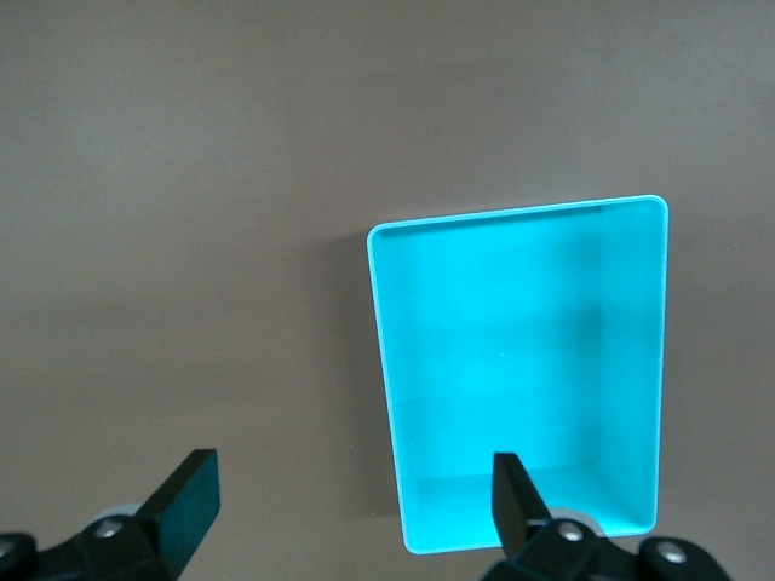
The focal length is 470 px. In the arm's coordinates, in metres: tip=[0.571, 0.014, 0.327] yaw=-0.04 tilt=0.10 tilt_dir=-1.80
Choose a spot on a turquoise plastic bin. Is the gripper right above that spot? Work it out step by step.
Turquoise plastic bin: at (521, 317)
Spot straight below the gripper: (379, 308)
Offset right in the image ~ 0.145 m
Offset up in the image ~ -0.041 m
Image right, in the arm's axes = (cos(yaw), sin(yaw)) = (cos(-0.04), sin(-0.04)) = (0.999, -0.040)
Image up, in the arm's axes = (-sin(yaw), cos(yaw)) = (0.040, 0.999)
Move = offset right * image right + offset up * image up = 0.145 * (0.999, -0.040) + (-0.041) * (0.040, 0.999) = (0.143, -0.047) m
Goal = tip + move = (0.571, 0.014) + (0.143, -0.047) = (0.714, -0.033) m
Distance to move = sqrt(0.143**2 + (-0.047)**2) = 0.151 m
Lined up (within 0.02 m)? 0.151 >= 0.02, so no
